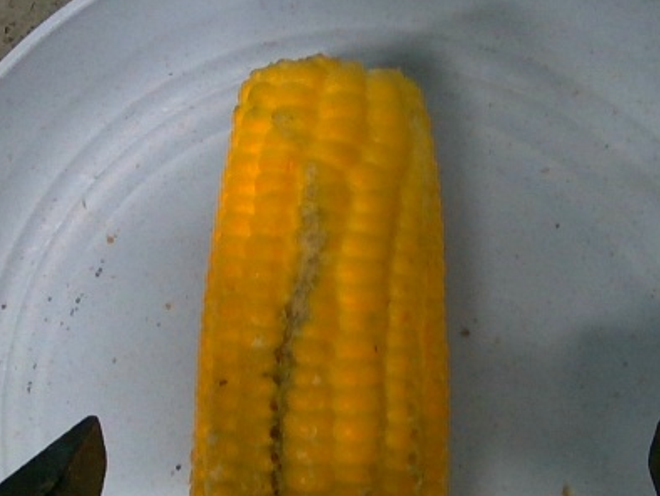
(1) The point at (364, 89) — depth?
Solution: 115 mm from the camera.
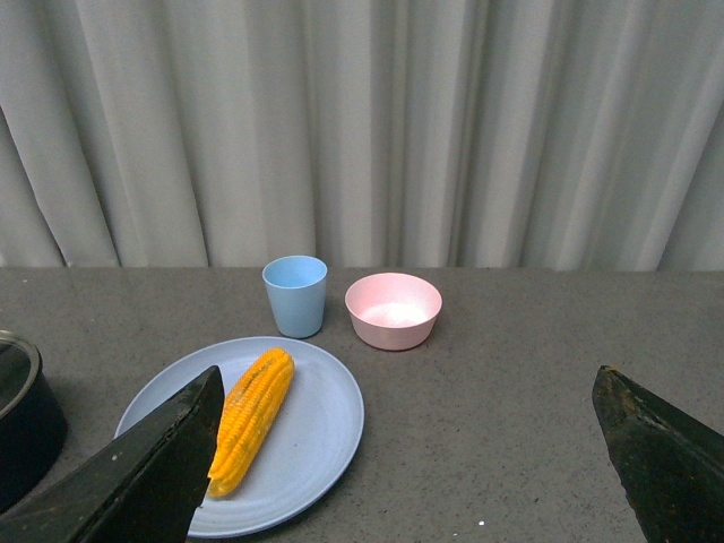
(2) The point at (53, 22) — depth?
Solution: 554 mm from the camera.
